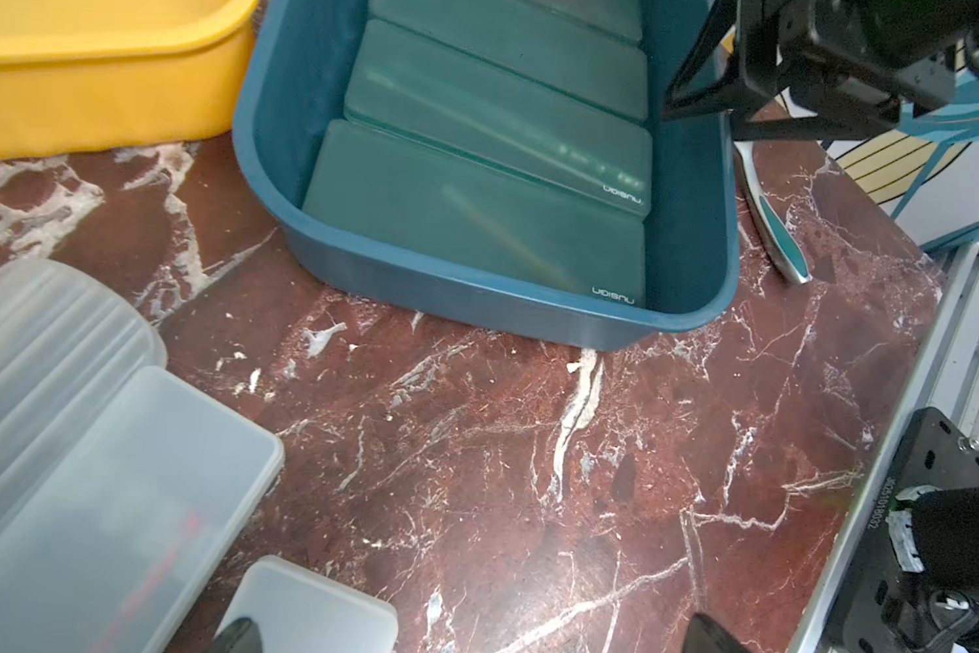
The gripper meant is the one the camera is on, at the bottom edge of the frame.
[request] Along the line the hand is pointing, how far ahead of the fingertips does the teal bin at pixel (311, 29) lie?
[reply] 8.7 in
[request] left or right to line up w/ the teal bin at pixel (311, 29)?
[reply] left
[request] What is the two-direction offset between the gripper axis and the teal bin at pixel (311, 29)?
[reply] left: 3.3 in and up: 5.5 in
